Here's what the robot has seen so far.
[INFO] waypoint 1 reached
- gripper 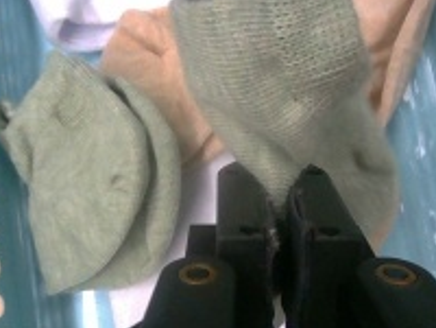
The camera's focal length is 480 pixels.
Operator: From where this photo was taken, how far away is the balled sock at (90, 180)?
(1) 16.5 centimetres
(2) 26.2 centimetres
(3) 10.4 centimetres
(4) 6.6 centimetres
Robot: 1
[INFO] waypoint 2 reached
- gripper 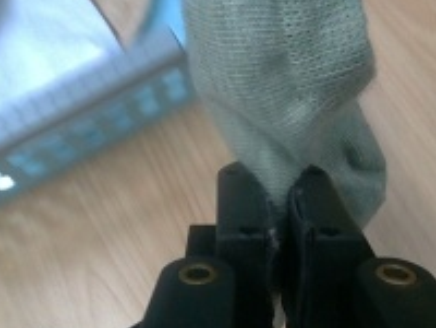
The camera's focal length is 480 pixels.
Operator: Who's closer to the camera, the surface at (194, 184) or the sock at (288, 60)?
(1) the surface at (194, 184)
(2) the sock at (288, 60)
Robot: 2
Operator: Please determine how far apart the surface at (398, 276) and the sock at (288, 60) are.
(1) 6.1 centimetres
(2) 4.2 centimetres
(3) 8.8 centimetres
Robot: 2
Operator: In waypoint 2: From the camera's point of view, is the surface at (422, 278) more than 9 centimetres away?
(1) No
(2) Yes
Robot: 1
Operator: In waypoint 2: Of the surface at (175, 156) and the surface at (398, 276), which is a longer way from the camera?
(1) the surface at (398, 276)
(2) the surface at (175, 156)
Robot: 2
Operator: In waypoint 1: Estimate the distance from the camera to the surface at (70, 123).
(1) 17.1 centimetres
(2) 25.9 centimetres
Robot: 1
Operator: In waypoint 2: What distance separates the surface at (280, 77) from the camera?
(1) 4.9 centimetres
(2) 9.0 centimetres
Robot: 2
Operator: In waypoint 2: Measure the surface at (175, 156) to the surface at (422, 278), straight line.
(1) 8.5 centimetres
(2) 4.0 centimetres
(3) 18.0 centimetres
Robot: 3
